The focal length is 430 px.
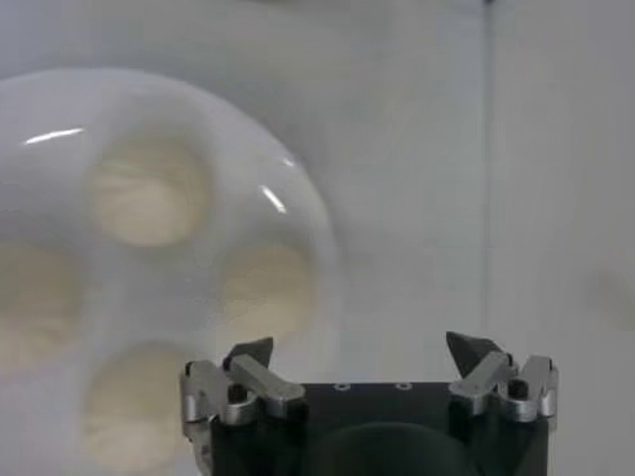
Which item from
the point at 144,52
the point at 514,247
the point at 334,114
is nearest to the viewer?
the point at 144,52

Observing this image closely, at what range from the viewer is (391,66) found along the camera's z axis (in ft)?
1.503

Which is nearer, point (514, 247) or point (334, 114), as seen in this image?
point (334, 114)

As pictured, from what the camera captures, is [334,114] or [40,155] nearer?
[40,155]

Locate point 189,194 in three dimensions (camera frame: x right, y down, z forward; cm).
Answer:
(-9.9, -3.4, 33.9)

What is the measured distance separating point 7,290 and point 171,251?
103 mm

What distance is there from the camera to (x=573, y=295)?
1.385ft

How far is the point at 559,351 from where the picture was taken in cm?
43.0

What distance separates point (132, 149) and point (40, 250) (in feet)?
0.301

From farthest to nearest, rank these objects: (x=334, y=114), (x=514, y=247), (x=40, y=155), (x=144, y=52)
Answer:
(x=514, y=247) > (x=334, y=114) > (x=144, y=52) > (x=40, y=155)

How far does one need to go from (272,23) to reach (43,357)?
323mm

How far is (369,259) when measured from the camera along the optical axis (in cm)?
42.3

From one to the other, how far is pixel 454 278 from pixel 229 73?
0.319 m

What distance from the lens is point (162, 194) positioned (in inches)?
12.95

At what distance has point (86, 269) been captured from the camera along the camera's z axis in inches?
11.90

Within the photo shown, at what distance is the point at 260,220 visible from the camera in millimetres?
365

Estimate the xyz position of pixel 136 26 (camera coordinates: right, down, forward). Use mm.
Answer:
(-137, -161, 334)

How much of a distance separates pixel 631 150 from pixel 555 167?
0.075 meters

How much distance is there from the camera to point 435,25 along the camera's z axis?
1.635ft

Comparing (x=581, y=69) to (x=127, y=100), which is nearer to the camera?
(x=127, y=100)

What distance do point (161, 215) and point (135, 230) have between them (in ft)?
0.071

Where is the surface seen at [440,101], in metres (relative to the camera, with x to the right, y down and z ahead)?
(0.144, -0.159, 0.493)

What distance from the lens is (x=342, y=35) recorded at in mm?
430
